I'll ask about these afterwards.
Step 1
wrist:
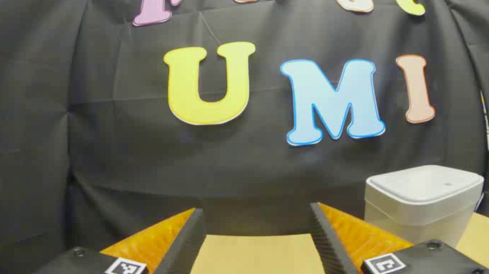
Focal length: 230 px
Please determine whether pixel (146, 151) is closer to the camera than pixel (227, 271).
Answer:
No.
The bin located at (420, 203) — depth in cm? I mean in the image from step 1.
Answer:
28.0
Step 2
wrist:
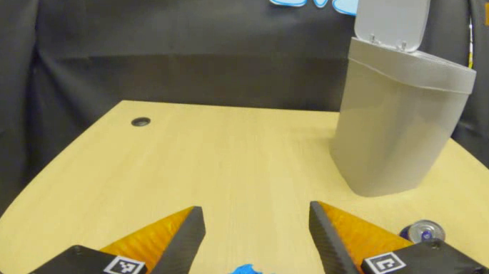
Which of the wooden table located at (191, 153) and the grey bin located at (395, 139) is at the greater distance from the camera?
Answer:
wooden table
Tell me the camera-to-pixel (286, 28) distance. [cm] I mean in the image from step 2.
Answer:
62.8
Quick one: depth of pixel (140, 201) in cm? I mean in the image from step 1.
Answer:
69.7
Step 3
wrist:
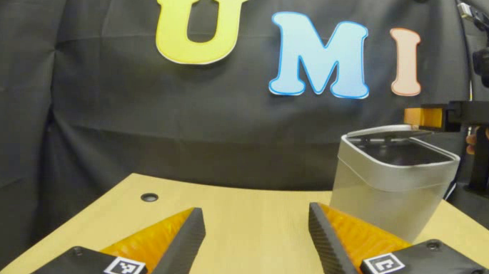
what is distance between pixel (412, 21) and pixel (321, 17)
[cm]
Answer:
42.6
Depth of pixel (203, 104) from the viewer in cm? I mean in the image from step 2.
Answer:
78.7
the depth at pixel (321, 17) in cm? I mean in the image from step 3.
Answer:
65.0
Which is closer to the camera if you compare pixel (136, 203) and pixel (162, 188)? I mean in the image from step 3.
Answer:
pixel (136, 203)
